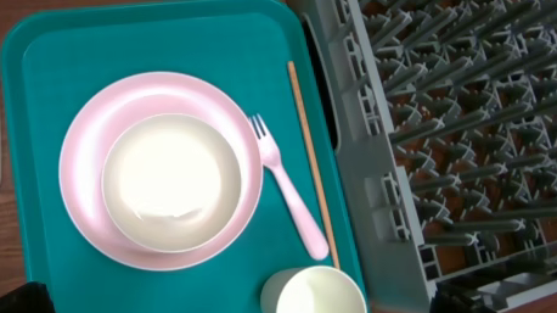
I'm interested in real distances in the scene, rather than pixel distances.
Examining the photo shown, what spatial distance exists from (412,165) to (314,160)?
10.9 cm

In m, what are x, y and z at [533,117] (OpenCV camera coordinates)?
(0.299, -0.046, 0.494)

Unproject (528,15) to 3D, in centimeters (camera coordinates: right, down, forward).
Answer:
(29.3, -16.6, 49.5)

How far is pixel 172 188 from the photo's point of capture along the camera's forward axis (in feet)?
1.228

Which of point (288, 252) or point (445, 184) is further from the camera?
point (288, 252)

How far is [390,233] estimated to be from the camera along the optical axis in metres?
0.362

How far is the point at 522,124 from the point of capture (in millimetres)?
490

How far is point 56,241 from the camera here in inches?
13.32

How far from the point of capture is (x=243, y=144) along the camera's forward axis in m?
0.394

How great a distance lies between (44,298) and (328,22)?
1.188 feet

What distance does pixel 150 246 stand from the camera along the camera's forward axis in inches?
13.64

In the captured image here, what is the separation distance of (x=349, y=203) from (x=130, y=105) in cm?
23.9

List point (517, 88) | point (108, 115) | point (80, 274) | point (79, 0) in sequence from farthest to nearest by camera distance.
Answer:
point (517, 88)
point (79, 0)
point (108, 115)
point (80, 274)

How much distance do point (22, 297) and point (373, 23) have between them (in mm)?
441

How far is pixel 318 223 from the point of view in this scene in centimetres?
41.4

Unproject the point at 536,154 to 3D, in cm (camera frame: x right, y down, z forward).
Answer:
(30.4, -0.2, 49.4)

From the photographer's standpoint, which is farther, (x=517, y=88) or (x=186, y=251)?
(x=517, y=88)

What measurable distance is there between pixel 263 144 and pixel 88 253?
7.75 inches

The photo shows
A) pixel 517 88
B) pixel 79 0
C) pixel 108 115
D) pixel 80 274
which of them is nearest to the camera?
pixel 80 274

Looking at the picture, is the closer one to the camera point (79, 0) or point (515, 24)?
point (79, 0)

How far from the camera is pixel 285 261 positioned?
0.396 metres

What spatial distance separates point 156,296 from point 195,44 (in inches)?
10.05

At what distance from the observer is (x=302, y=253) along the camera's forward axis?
402mm
